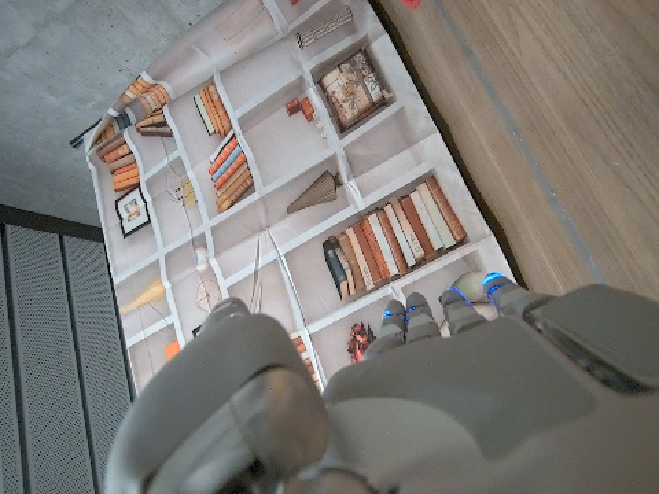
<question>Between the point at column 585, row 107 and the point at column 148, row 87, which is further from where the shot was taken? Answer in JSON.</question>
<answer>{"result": "point at column 148, row 87"}</answer>
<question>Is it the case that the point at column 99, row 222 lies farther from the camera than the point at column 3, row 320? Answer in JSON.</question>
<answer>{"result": true}</answer>
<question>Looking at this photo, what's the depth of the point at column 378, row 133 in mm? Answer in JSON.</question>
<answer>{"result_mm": 634}</answer>
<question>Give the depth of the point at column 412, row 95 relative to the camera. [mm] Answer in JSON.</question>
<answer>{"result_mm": 612}</answer>
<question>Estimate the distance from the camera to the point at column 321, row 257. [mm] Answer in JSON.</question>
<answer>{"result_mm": 623}</answer>
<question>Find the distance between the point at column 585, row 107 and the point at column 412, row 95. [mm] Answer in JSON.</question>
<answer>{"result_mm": 434}</answer>
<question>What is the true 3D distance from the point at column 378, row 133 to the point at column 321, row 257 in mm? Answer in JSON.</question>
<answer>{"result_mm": 261}</answer>
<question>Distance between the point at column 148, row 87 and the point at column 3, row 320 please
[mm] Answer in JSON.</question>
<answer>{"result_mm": 951}</answer>
